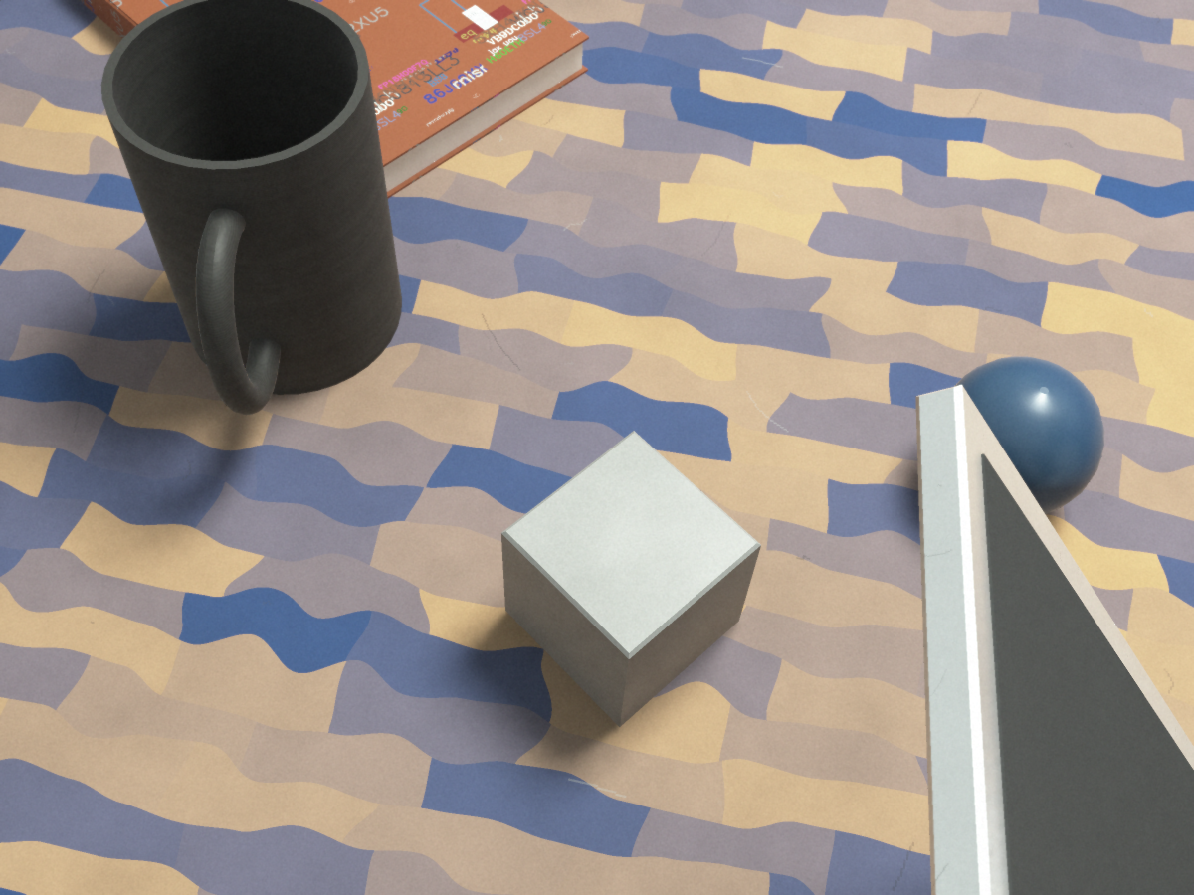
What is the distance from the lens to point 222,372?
365 millimetres

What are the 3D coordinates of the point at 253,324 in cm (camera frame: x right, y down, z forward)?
(-10.7, -3.8, 40.6)

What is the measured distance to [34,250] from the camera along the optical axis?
467 mm

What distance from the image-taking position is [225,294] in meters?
0.353

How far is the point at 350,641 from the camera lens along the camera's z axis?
1.279ft

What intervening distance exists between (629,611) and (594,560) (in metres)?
0.017

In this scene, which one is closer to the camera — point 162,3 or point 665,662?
point 665,662

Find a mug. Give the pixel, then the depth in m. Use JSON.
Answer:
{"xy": [264, 207], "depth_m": 0.364}

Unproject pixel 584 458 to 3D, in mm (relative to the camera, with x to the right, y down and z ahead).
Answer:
(-4, 4, 428)

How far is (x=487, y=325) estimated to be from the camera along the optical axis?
456 mm

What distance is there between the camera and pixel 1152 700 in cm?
29.8

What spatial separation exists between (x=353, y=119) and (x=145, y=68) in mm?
72

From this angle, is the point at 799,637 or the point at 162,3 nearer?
the point at 799,637

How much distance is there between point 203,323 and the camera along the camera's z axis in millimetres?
355

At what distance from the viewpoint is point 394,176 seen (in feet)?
1.590

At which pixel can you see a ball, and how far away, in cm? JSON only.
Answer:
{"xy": [1041, 424], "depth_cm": 38.3}

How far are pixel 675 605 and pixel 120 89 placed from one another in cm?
21.5

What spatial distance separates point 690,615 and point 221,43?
224mm

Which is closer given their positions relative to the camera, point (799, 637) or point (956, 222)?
point (799, 637)
